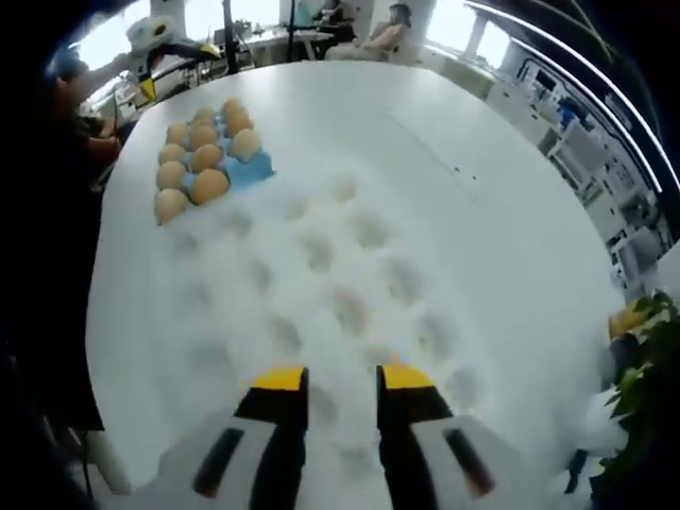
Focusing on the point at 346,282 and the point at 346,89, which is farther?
the point at 346,89

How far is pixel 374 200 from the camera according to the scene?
207mm

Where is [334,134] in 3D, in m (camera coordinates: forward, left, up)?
(0.292, 0.013, 0.188)

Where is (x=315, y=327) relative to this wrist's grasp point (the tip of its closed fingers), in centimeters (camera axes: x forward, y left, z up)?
(1.8, 3.0, 1.1)

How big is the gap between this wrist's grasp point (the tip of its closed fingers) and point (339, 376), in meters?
0.03

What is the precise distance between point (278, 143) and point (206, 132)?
0.339 ft

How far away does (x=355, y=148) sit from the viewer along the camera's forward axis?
0.916 ft

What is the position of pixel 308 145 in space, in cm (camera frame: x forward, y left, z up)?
(27.3, 4.6, 15.9)

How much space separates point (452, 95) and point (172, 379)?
915mm

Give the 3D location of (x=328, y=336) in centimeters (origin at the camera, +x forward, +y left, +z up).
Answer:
(14.5, 0.9, -5.0)

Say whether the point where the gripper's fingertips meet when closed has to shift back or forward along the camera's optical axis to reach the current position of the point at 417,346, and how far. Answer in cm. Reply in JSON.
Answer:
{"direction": "forward", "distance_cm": 2.1}

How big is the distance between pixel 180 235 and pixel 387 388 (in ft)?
0.66

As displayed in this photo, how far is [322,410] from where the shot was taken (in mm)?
133

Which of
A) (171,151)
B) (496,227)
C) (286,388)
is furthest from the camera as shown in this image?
(496,227)

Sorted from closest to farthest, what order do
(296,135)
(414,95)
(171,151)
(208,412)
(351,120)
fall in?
(208,412) < (171,151) < (296,135) < (351,120) < (414,95)

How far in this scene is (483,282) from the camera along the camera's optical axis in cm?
20.5

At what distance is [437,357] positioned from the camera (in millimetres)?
149

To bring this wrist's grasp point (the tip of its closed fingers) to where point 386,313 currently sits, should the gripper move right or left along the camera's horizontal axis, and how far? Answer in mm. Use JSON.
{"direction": "right", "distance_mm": 20}

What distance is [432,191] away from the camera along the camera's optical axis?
25.6cm

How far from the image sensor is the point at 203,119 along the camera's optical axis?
0.22 metres

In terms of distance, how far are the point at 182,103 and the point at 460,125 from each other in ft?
2.32

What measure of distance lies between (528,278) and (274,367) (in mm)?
302

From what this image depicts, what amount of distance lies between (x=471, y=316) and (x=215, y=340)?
0.737 ft

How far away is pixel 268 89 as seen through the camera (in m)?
0.38

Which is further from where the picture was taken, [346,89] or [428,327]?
[346,89]

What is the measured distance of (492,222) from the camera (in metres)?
0.25

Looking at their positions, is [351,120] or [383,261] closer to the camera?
[383,261]
